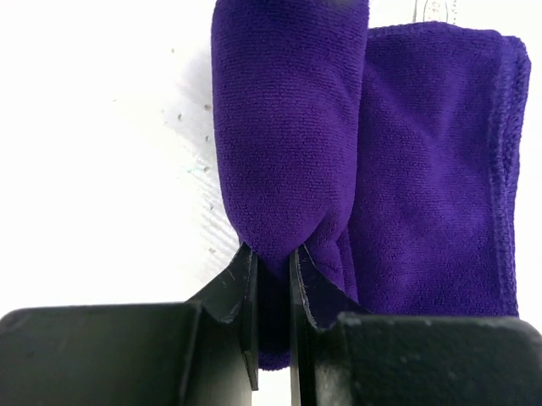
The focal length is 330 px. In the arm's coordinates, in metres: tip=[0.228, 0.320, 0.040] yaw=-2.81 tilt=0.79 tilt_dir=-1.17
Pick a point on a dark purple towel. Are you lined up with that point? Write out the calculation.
Dark purple towel: at (367, 143)
Where the gripper would land if lowered straight down: (274, 248)
Error right in the image ≈ 0.042 m
Error up in the image ≈ 0.047 m
Image right, in the arm's axes = (cos(yaw), sin(yaw)) = (cos(-2.81), sin(-2.81)) = (-0.946, -0.326)
Image up, in the arm's axes = (-sin(yaw), cos(yaw)) = (0.326, -0.946)
Move = error right × image right + error up × image up = 0.042 × (-0.946, -0.326) + 0.047 × (0.326, -0.946) = (-0.024, -0.058) m
New position = tip + move = (0.228, 0.320) + (-0.024, -0.058) = (0.204, 0.262) m
Length of the move = √((-0.024)² + (-0.058)²) = 0.063 m
Lined up (within 0.02 m)? 0.063 ≥ 0.02, so no
